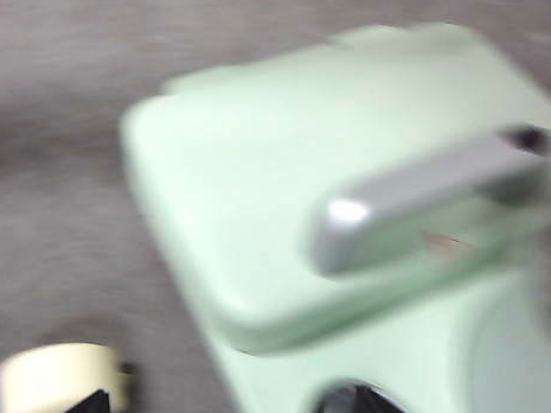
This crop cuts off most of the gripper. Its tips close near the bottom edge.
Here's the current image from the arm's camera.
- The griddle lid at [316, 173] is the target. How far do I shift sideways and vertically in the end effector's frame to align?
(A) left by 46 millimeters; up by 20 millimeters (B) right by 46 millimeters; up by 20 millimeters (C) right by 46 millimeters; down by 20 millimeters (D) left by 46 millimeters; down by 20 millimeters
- B
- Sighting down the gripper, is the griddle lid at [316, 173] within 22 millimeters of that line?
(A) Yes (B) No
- B
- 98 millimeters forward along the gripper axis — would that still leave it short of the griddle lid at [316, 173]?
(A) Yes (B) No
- A
